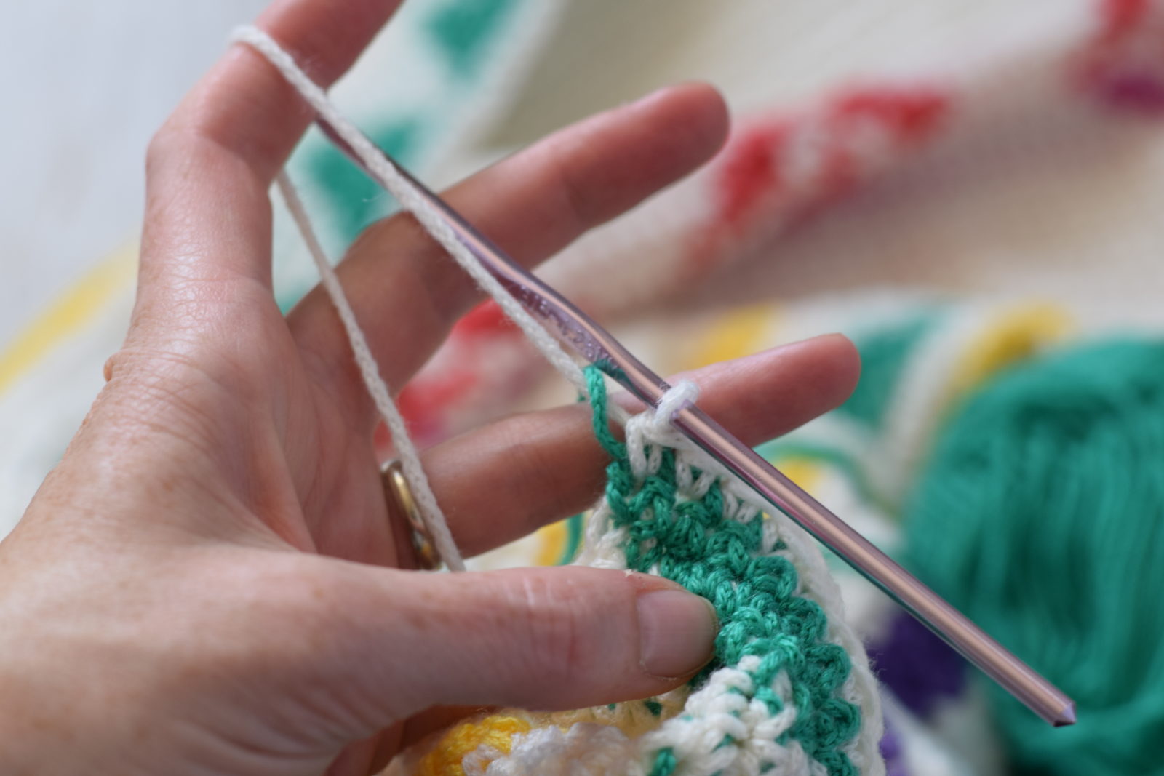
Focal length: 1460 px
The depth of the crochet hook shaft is 205 mm.
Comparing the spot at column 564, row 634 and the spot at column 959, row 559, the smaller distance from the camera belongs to the spot at column 564, row 634.
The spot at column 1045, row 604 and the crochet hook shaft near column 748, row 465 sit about 112 mm from each other.
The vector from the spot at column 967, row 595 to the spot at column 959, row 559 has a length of 8 mm.
